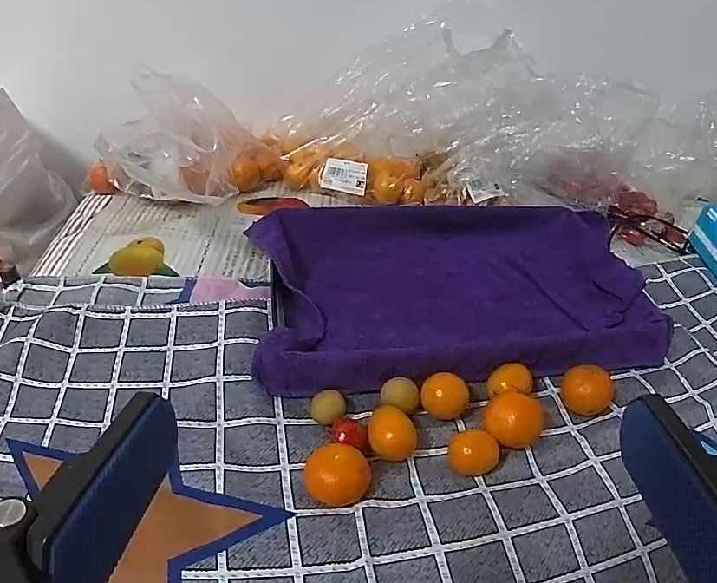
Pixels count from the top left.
Check whether the distance from the camera to the point at 459,401 is below 0.5 m. Answer yes or no.
Answer:
yes
Tell me if the point at 10,132 is beyond 1 m from the camera. Answer yes or no.
Answer:
no
Now determine: the point at 264,565 or the point at 511,284, which is farther from the camera?
Answer:
the point at 511,284
Distance of the point at 701,540 from the lens?
Answer:
0.069 m
I'm trying to figure out how much farther back the point at 247,321 is than the point at 546,427. Any idea?
Answer:
0.066 m
